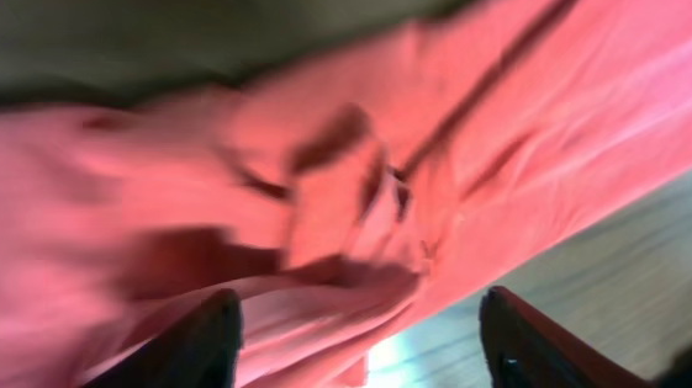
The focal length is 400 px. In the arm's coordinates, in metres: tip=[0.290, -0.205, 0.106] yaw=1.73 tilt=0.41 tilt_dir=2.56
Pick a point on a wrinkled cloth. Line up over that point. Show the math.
Wrinkled cloth: at (307, 191)
Going straight down, the gripper lands at: (296, 200)
Error right in the image ≈ 0.006 m
Error up in the image ≈ 0.004 m
Image right, in the arm's axes = (cos(yaw), sin(yaw)) = (cos(1.73), sin(1.73)) = (-0.159, 0.987)
Image up, in the arm's axes = (-sin(yaw), cos(yaw)) = (-0.987, -0.159)
Move = error right · image right + error up · image up = 0.006 · (-0.159, 0.987) + 0.004 · (-0.987, -0.159) = (-0.005, 0.005) m
Target = tip + move = (0.290, -0.205) + (-0.005, 0.005) = (0.285, -0.200) m
Distance to move = √((-0.005)² + 0.005²) = 0.007 m
Lined up before the move (within 0.02 m)? 0.007 < 0.02, so yes
